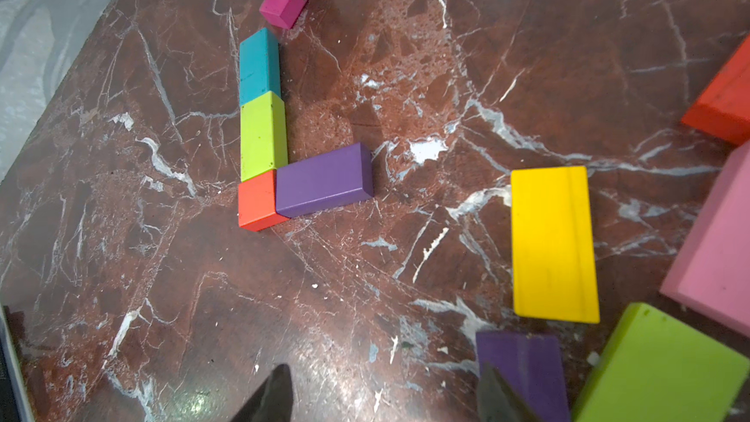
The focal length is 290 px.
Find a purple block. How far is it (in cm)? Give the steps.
Position in the image: (321, 182)
Opposite edges: (317, 156), (330, 208)
Apparent span = sqrt((330 - 317)**2 + (208 - 156)**2) = 54 px
True span ~ 3.1 cm
Depth = focal length * true span / apparent span = 290 * 3.1 / 54 = 16.6 cm
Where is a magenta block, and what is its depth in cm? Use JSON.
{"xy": [284, 3], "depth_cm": 23.0}
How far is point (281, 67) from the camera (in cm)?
23.5
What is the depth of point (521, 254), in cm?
12.3
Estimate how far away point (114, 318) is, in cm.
23.9
